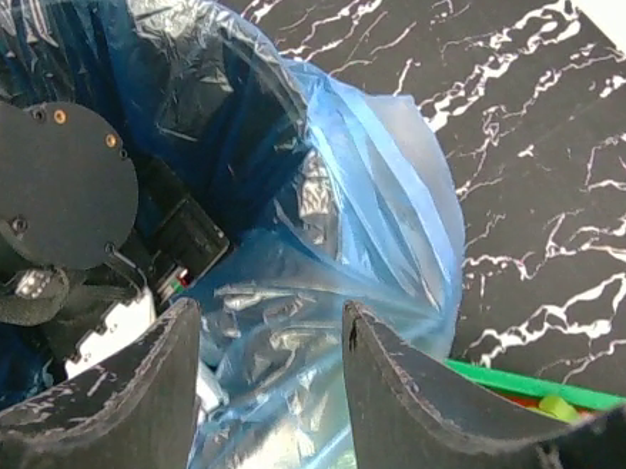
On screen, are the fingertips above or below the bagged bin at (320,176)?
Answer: Below.
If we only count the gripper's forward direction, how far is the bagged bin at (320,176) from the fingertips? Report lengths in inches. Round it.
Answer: 3 in.
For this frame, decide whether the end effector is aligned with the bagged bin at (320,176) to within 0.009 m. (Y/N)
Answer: N.
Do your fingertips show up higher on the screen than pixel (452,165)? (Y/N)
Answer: N.
